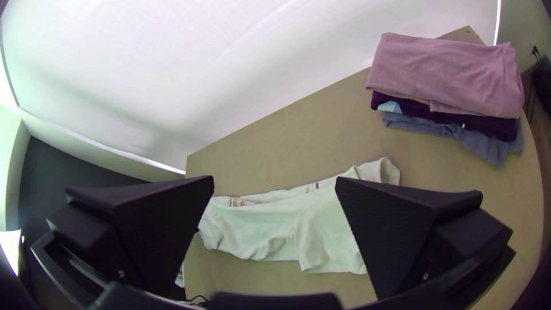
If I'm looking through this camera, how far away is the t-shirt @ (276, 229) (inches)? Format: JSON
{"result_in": 17.3}
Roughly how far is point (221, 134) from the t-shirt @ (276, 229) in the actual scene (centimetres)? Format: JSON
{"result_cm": 49.1}
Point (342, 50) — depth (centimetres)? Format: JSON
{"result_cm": 44.9}
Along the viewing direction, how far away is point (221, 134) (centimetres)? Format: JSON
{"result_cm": 80.6}
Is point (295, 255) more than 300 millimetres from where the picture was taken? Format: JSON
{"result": true}
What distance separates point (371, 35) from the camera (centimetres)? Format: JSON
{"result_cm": 40.0}
